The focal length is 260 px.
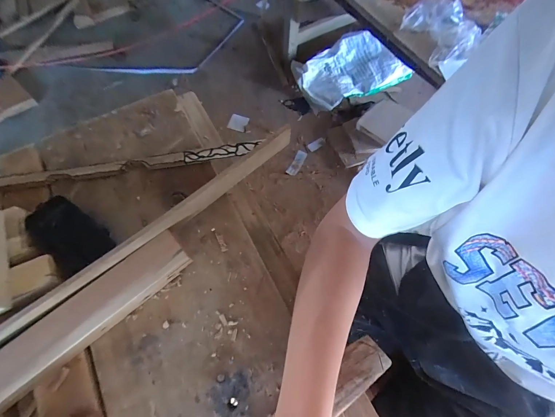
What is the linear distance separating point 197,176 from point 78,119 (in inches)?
70.27

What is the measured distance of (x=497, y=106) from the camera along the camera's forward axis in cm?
17.6

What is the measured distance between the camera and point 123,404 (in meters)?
0.261

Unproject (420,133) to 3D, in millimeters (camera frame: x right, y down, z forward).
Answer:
(120, -63, 221)

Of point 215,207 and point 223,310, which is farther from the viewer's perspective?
point 215,207

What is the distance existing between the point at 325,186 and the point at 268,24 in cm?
95.8

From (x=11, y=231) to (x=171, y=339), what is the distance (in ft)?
0.697

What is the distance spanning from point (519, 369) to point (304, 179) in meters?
1.094

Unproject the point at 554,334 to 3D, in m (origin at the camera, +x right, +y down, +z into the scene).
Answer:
(0.236, 0.107, 0.225)

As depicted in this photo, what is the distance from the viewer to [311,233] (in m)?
1.209

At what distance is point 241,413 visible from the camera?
0.258m

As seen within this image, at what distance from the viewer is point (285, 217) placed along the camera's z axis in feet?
4.106

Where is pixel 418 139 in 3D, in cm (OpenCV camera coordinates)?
(11.8, -5.7, 22.1)

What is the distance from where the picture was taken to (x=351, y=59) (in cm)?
145.7

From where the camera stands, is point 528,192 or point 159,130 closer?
point 528,192

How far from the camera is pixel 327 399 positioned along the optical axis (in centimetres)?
20.9

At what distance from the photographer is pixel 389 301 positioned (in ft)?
1.433

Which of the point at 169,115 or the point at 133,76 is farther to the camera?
the point at 133,76

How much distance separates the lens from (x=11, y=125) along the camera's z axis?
58.88 inches

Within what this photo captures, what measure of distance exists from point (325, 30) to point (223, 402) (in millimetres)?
1616

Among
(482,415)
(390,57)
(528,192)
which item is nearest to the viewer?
(528,192)

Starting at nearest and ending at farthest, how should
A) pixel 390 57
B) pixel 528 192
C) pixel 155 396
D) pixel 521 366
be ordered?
1. pixel 528 192
2. pixel 155 396
3. pixel 521 366
4. pixel 390 57

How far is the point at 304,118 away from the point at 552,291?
4.361 feet
